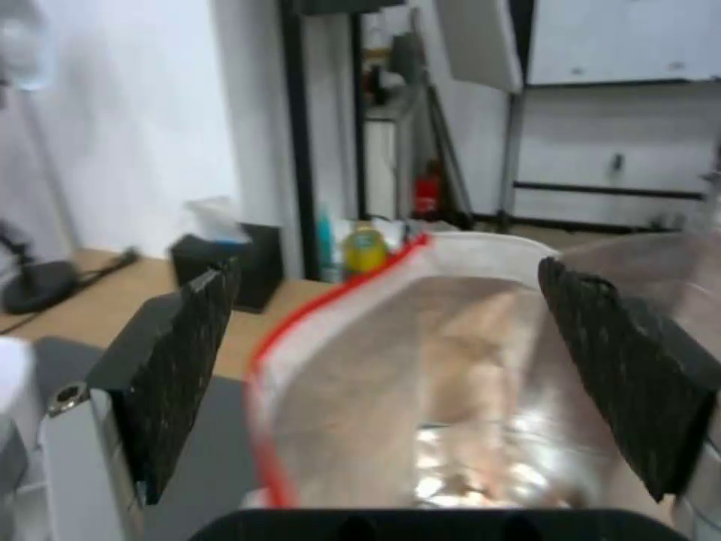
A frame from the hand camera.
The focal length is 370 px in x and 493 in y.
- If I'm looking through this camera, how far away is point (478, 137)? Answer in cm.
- 273.6 cm
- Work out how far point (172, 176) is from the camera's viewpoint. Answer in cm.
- 82.7 cm
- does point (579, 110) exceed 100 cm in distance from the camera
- yes
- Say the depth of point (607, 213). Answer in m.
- 2.665 m
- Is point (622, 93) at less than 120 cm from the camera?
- no
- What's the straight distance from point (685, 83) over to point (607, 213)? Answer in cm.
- 73.6 cm
